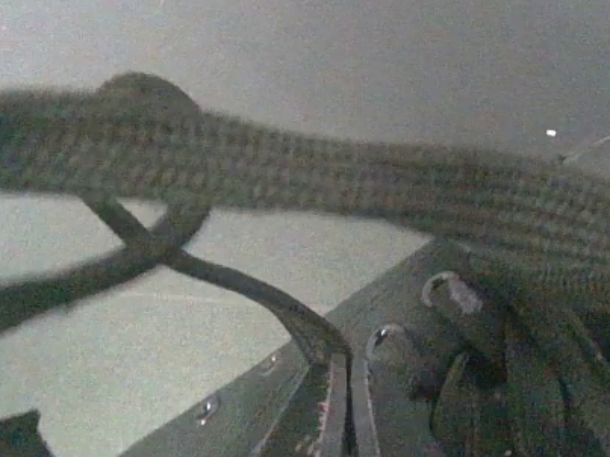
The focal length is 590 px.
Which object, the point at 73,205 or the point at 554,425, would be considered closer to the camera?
the point at 554,425

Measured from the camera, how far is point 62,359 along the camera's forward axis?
0.250 metres

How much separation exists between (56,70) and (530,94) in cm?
27.7

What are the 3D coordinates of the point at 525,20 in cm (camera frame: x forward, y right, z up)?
(19.1, 7.4, 7.0)

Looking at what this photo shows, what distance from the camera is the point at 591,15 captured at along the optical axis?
179mm

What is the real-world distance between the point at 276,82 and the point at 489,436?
0.173m

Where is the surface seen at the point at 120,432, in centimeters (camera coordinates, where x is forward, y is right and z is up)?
(22.0, -6.6, -7.3)

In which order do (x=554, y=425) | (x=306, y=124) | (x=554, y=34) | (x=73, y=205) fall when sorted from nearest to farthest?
(x=554, y=425) < (x=554, y=34) < (x=306, y=124) < (x=73, y=205)

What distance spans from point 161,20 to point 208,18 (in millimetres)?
37

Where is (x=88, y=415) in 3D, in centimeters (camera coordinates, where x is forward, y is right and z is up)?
(23.1, -8.1, -7.0)

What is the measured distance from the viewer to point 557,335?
0.107 metres

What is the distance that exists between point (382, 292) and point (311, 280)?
0.063 metres

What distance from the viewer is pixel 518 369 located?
0.358ft

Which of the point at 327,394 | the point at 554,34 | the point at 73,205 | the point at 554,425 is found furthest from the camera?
the point at 73,205

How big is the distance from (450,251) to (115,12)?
27.9 centimetres

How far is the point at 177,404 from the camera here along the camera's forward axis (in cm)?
21.1

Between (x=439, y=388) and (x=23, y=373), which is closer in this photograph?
(x=439, y=388)

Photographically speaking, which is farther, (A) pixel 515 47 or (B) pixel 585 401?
(A) pixel 515 47

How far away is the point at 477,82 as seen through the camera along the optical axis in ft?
0.632

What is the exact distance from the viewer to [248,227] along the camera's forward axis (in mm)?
223

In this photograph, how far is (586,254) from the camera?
108 millimetres

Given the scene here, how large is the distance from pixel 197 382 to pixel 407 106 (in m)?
0.120

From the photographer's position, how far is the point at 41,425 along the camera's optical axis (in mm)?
243
